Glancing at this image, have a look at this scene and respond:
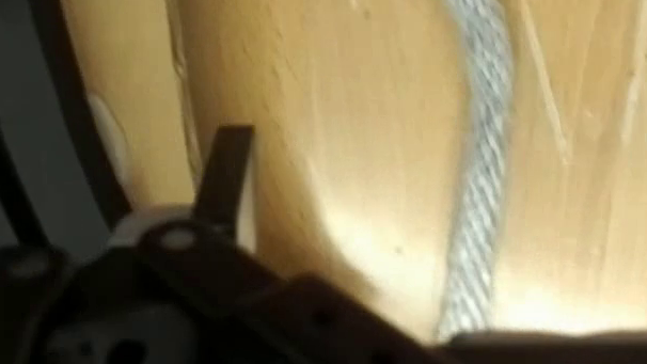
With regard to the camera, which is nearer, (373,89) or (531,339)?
(531,339)

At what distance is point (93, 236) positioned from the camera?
11.52 inches

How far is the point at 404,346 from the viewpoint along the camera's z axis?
0.086 meters

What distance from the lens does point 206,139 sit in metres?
0.353

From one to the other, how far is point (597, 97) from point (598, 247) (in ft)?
0.219

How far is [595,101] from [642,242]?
0.066m

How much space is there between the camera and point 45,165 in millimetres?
285

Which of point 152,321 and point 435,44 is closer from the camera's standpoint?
point 152,321

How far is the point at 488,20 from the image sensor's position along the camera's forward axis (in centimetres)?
29.4

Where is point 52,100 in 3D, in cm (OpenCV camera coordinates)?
(-9.4, -2.9, 27.4)

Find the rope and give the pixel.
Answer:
(470, 8)

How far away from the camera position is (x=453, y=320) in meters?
0.350

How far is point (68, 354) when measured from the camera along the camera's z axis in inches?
4.15

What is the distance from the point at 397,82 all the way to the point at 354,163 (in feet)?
0.138

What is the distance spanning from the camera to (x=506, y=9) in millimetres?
302

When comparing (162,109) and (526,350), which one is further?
(162,109)

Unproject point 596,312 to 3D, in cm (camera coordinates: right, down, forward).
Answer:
(12.0, 5.7, 34.6)

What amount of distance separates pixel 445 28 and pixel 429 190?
0.237ft
